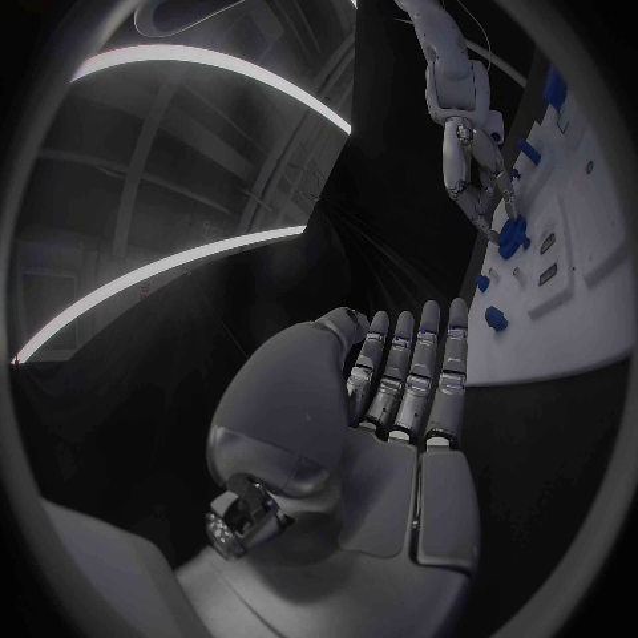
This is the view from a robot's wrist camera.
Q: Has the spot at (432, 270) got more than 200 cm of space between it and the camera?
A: no
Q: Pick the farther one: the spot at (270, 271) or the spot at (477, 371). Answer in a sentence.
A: The spot at (270, 271) is deeper.
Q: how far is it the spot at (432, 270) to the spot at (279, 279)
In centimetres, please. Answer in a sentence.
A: I get 98.3 cm.
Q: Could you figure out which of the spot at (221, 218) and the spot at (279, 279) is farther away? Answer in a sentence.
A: The spot at (221, 218) sits farther back.
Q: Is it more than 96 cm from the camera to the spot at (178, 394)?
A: no
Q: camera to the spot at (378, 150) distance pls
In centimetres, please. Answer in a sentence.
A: I'd say 115.2 cm.
